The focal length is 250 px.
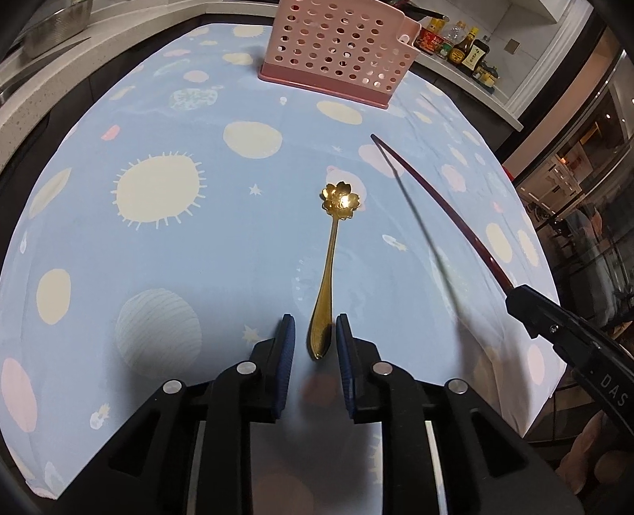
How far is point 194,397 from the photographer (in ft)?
0.216

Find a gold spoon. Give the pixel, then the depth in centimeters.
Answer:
(330,272), 14.8 centimeters

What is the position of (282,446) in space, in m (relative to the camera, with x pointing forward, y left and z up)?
(0.094, 0.017, -0.092)

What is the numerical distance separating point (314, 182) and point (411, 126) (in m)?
0.210

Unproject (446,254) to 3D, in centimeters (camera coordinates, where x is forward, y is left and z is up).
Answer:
(18.9, -10.8, 0.2)

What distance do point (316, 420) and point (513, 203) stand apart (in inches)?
16.96

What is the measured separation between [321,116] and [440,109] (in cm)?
34.7

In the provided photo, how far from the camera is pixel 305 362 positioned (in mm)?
119

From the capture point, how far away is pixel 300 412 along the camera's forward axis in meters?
0.105

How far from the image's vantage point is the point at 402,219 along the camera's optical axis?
0.190 meters

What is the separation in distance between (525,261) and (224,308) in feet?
1.149

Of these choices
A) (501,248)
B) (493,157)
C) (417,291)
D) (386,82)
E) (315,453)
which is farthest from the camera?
(493,157)

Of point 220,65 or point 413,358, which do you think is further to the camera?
point 220,65

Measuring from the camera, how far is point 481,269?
19.8 cm

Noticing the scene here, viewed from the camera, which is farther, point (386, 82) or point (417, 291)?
point (386, 82)

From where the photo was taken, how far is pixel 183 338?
0.105 m

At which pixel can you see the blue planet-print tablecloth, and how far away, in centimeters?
(173,253), 12.2 centimeters

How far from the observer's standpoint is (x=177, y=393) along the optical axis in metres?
0.060

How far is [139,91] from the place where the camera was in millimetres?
172
